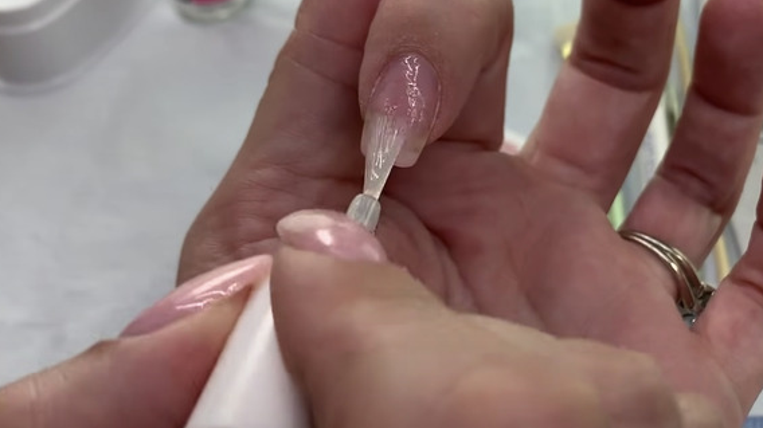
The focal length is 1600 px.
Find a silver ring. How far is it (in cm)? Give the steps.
Pixel: (680, 273)
Endpoints: (632, 230), (704, 306)
Size in the image = √((704 − 632)² + (306 − 230)²) = 105 px
Actual size ≈ 1.9 cm
Depth = focal length × actual size ÷ size in the image = 1600 × 1.9 ÷ 105 = 29.0 cm
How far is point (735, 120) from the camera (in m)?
0.30
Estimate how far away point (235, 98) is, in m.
0.40
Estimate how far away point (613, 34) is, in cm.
29.7
